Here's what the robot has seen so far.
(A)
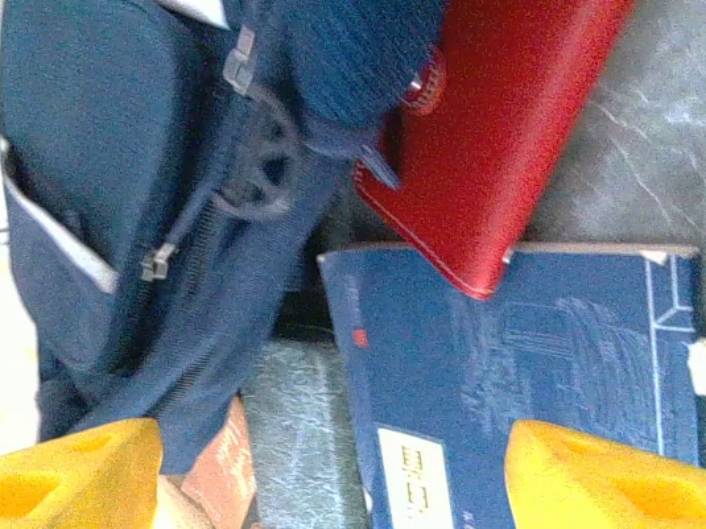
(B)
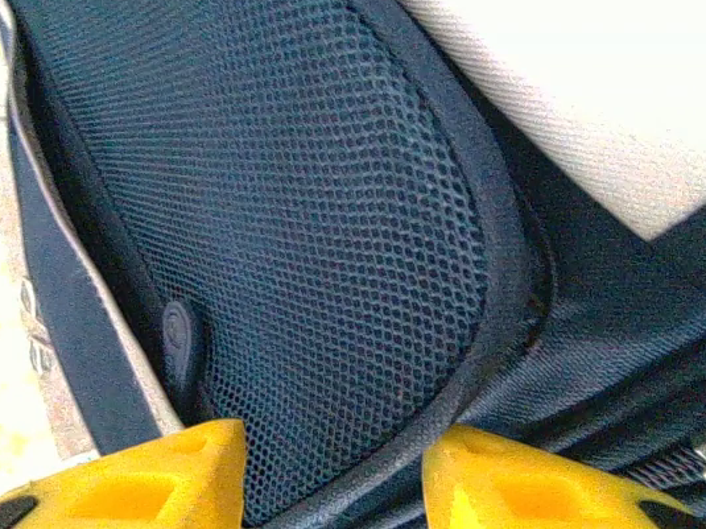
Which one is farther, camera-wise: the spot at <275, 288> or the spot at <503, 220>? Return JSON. {"value": "spot at <275, 288>"}
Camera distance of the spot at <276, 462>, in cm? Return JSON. {"value_cm": 10.3}
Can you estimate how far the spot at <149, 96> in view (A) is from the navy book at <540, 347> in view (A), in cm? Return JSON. {"value_cm": 15.2}
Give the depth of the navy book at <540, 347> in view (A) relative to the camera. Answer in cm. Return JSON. {"value_cm": 15.8}
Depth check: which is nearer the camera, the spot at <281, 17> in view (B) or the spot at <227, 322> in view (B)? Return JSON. {"value": "spot at <281, 17> in view (B)"}
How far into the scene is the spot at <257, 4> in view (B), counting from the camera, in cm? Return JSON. {"value_cm": 9.3}
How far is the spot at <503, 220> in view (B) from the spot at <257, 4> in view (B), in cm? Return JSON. {"value_cm": 6.0}
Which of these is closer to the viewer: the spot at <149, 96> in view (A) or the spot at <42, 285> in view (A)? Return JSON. {"value": "spot at <149, 96> in view (A)"}
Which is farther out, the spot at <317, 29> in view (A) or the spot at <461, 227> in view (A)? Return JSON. {"value": "spot at <461, 227> in view (A)"}
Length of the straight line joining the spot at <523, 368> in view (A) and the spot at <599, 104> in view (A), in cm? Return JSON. {"value_cm": 8.1}
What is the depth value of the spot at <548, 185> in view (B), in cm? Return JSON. {"value_cm": 8.4}
